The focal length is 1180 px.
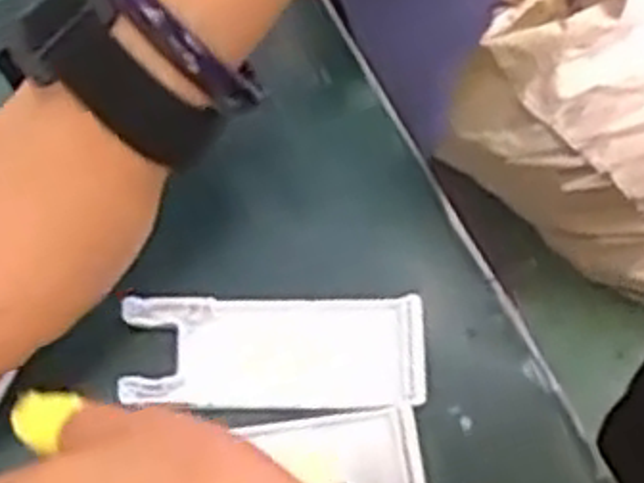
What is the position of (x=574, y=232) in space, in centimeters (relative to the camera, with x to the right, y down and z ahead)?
(22.5, -0.8, 107.5)

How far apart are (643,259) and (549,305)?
4.76 inches

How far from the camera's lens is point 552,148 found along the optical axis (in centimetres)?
90.1

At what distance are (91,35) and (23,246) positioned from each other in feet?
0.220

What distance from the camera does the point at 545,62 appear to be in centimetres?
80.7

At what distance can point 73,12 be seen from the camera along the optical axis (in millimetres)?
345

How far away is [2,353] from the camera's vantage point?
360mm

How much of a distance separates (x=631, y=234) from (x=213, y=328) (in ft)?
2.355

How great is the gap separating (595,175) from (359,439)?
58.4 cm

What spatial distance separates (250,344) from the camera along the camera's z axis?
41.9cm

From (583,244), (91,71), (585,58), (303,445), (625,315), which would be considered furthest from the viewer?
(625,315)

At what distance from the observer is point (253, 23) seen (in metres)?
0.355

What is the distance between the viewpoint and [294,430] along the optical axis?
0.412 metres

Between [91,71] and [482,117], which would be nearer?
[91,71]

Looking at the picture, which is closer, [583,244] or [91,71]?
[91,71]

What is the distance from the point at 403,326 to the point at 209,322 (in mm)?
69

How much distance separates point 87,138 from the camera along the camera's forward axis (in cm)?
35.1

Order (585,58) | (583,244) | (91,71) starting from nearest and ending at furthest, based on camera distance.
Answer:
(91,71) < (585,58) < (583,244)

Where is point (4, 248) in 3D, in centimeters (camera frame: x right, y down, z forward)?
(-9.6, 0.2, 35.2)

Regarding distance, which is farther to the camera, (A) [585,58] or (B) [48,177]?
(A) [585,58]

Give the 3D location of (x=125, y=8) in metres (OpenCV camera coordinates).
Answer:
(-0.059, -0.070, 0.349)

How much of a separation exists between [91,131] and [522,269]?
87.9 cm

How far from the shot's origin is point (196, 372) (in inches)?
16.31
